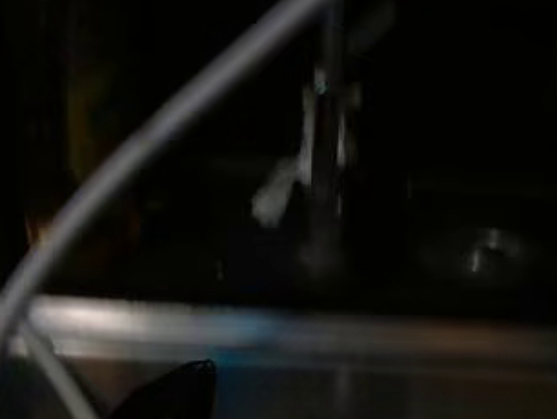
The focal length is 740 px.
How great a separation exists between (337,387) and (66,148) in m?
0.210

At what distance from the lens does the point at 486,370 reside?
1.329ft

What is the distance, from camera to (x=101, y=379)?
0.430 meters

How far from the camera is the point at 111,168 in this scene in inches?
13.57

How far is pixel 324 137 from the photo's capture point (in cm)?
41.9

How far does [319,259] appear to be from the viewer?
47.7cm

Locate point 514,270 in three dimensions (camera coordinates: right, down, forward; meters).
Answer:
(0.154, 0.040, 0.466)

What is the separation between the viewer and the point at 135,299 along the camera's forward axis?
1.449 ft

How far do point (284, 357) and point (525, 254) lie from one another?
7.15 inches

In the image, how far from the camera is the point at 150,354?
0.421m

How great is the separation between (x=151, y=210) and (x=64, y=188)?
0.077 metres

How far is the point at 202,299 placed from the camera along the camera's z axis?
0.442 metres

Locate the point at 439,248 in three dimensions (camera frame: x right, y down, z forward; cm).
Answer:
(10.8, 2.6, 48.6)

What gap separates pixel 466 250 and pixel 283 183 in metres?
0.133

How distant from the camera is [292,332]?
0.427 metres

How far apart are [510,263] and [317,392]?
0.158 metres

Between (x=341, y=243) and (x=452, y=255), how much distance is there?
3.03 inches

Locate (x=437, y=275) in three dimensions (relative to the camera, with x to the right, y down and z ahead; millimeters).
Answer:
(103, 43, 467)
